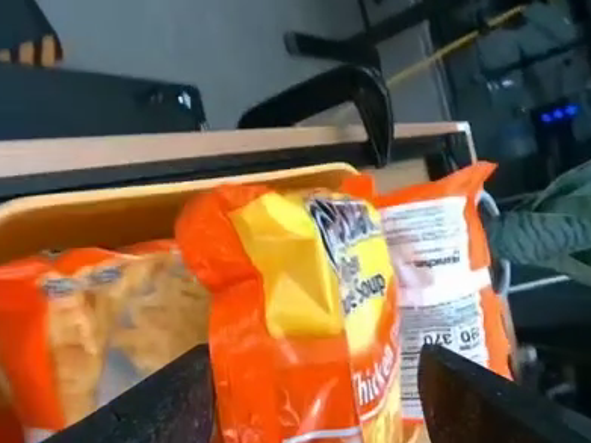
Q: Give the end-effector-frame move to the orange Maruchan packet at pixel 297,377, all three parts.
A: 0.004 m left, then 0.001 m down, then 0.004 m back
